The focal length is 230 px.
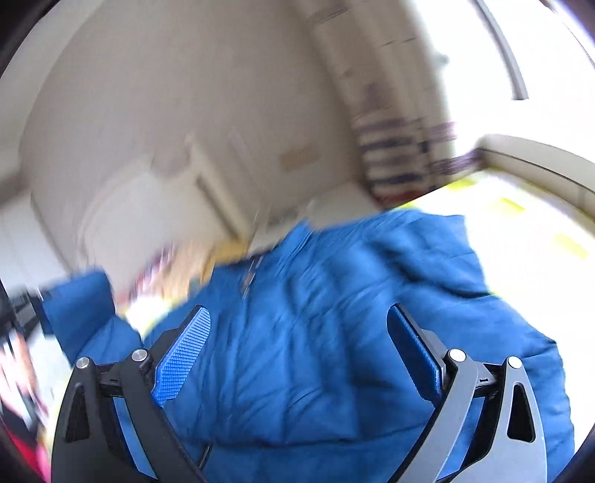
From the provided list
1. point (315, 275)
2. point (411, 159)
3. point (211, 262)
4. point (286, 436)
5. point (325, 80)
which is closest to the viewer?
point (286, 436)

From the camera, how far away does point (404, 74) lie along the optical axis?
1.150ft

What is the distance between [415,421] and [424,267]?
0.121 metres

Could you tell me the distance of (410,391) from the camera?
0.102 metres

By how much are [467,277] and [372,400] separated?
0.110m

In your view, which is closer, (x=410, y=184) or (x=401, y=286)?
(x=401, y=286)

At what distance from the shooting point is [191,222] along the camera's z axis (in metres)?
1.055

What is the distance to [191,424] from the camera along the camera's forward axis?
0.149 meters

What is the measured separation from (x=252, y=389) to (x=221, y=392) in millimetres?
38

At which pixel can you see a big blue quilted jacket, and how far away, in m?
(316,364), 0.159 m

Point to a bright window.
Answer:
[502, 55]

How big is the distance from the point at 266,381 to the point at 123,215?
1.339m

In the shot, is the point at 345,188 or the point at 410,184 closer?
the point at 410,184

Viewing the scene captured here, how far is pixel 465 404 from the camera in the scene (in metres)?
0.041

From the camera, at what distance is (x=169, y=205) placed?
1011 millimetres

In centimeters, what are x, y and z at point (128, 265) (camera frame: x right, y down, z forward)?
(-112.5, 13.4, 118.8)

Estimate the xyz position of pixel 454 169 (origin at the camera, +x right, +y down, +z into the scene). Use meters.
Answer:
(0.253, -0.124, 0.297)

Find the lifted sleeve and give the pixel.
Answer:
(78,301)

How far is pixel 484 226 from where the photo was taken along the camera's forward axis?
0.201 m

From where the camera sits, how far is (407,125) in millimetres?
549
